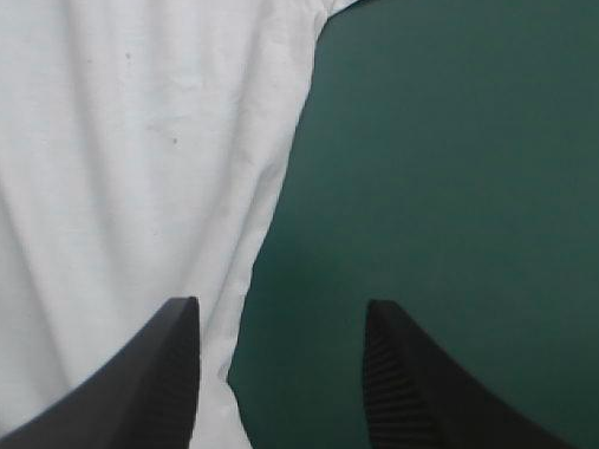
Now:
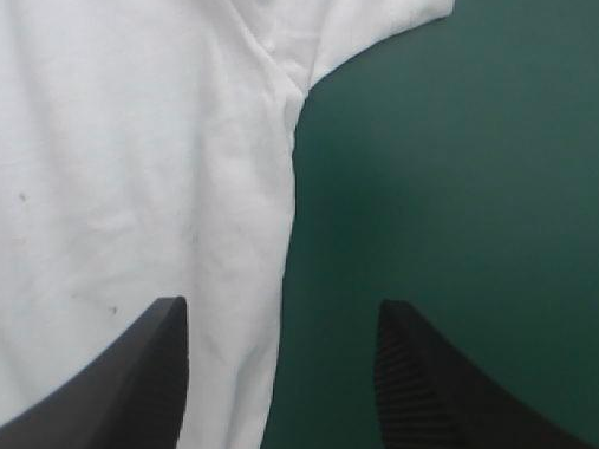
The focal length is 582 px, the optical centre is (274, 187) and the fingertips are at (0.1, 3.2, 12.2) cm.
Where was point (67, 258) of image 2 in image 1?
[150, 101]
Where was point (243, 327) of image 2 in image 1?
[267, 149]
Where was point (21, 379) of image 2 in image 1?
[99, 177]
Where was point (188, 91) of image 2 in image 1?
[253, 5]
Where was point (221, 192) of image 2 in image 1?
[266, 62]
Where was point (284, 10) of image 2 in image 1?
out of view
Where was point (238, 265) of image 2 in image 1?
[271, 107]
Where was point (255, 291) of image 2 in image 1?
[279, 127]
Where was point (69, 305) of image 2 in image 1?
[144, 133]
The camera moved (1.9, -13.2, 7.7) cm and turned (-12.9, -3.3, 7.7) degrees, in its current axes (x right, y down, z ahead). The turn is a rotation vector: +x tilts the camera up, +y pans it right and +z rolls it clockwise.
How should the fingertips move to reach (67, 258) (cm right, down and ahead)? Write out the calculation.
Same point in image 1: (150, 101)
Lens distortion: small
With the camera's turn undone = (150, 101) rotated by (12.9, 3.3, -7.7) degrees = (159, -21)
Parallax in y = -21 − 258 = -279 px
Pixels from centre = -21 − 187 = -208 px
Depth = (focal length × move down − pixels from centre × move ahead) / parallax = (582 × (-13.2) − (-208) × 7.7) / (-279) = (-7682.4 − (-1601.6)) / (-279) = -6080.8 / (-279) = 21.8 cm
Right of the camera = (x − centre x) × depth / focal length = (67 − 274) × 21.8 / 582 = -7.8 cm
Down from the camera = (y − centre y) × depth / focal length = (258 − 187) × 21.8 / 582 = 2.7 cm
Offset = (right, down, depth) − fingertips = (-7.8, 2.7, 21.8) − (0.1, 3.2, 12.2) = (-7.9, -0.5, 9.6) cm
Is that point where the fingertips would close? no
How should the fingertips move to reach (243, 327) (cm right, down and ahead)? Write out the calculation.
Same point in image 1: (267, 149)
Lens distortion: small
With the camera's turn undone = (267, 149) rotated by (12.9, 3.3, -7.7) degrees = (287, 12)
Parallax in y = 12 − 327 = -315 px
Pixels from centre = 12 − 187 = -175 px
Depth = (focal length × move down − pixels from centre × move ahead) / parallax = (582 × (-13.2) − (-175) × 7.7) / (-315) = (-7682.4 − (-1347.5)) / (-315) = -6334.9 / (-315) = 20.1 cm
Right of the camera = (x − centre x) × depth / focal length = (243 − 274) × 20.1 / 582 = -1.1 cm
Down from the camera = (y − centre y) × depth / focal length = (327 − 187) × 20.1 / 582 = 4.8 cm
Offset = (right, down, depth) − fingertips = (-1.1, 4.8, 20.1) − (0.1, 3.2, 12.2) = (-1.2, 1.6, 7.9) cm
Is that point where the fingertips would close? no
